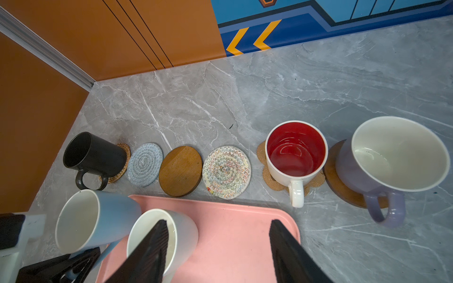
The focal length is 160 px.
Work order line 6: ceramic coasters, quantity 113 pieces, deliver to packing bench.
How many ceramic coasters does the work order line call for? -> 113 pieces
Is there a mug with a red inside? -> Yes, there is.
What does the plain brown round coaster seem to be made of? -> It seems to be made of wood.
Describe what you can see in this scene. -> Several mugs and round coasters are set out on a grey marbled surface, with a pink tray at the lower part of the view. Dark gripper parts show along the bottom edge. Orange-brown panels and a blue area with yellow chevrons are at the top and left.
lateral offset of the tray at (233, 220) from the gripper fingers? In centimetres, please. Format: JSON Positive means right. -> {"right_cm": 2.5}
